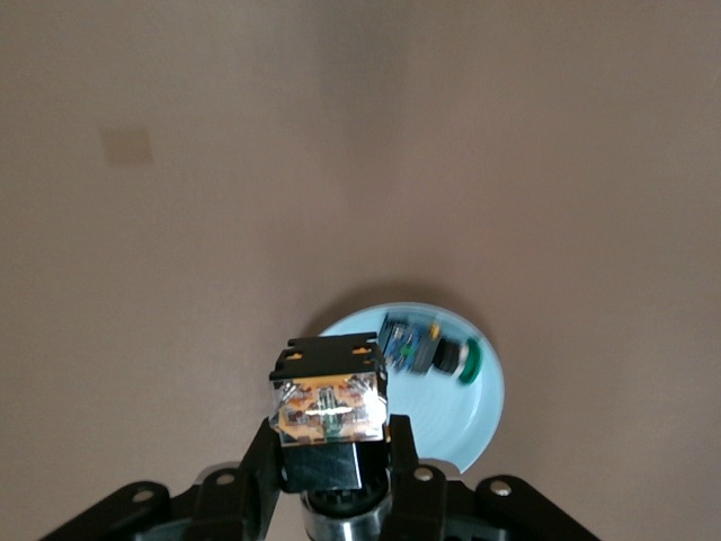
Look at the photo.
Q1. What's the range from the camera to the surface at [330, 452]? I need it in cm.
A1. That's 13.7 cm.

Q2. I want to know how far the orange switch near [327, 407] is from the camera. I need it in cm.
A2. Maybe 13.7 cm.

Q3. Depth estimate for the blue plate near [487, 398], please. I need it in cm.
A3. 36.8 cm.

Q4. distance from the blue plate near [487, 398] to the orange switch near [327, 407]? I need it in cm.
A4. Approximately 26.6 cm.

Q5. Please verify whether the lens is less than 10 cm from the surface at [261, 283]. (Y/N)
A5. N

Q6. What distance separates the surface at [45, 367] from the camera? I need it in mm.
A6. The camera is 316 mm from the surface at [45, 367].

